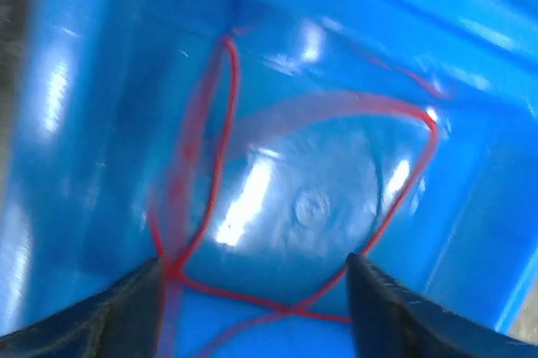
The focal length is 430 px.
Question for the scene: gripper goes 20 centimetres ahead in its facing direction — is the glossy blue bin @ (501, 183) still beyond it? Answer yes or no.
No
The glossy blue bin @ (501, 183) - right of the hand or not? Answer yes or no.
Yes
